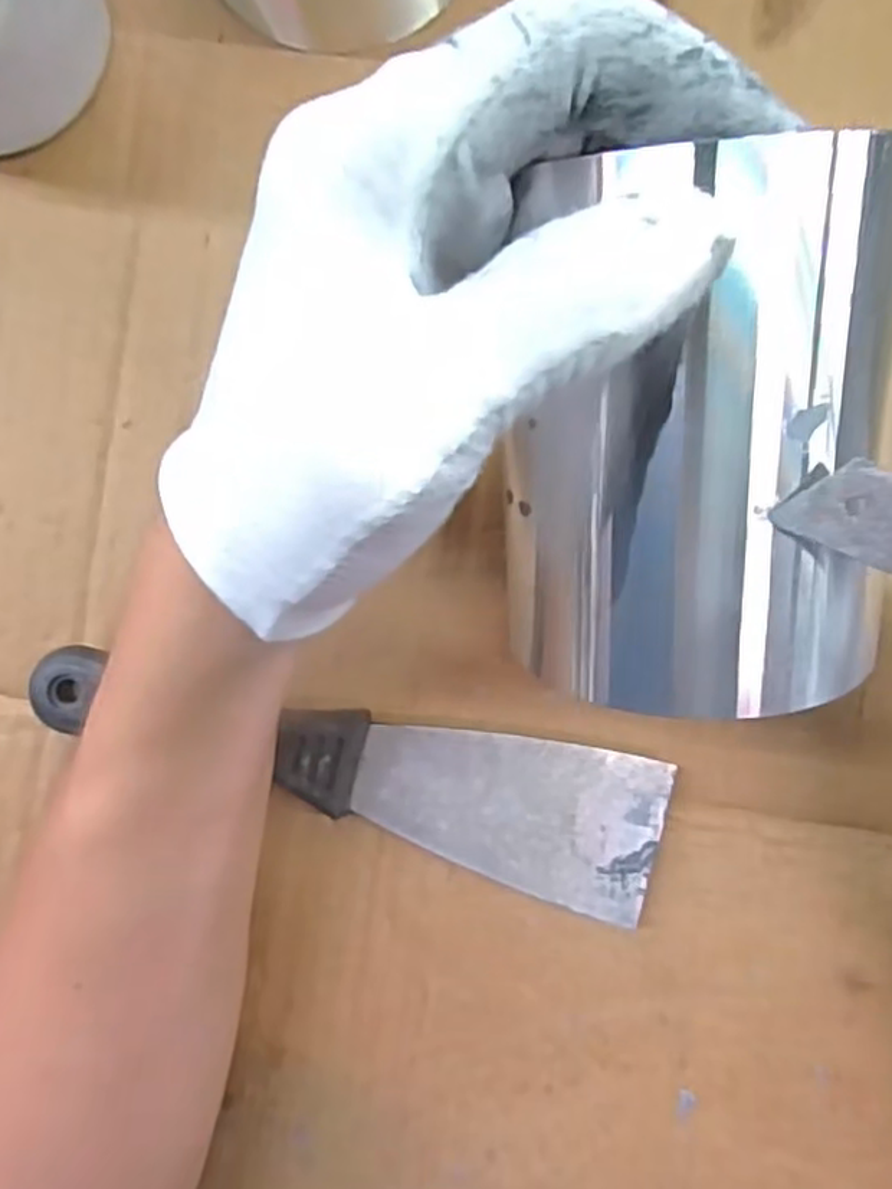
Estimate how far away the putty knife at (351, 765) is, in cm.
26.1
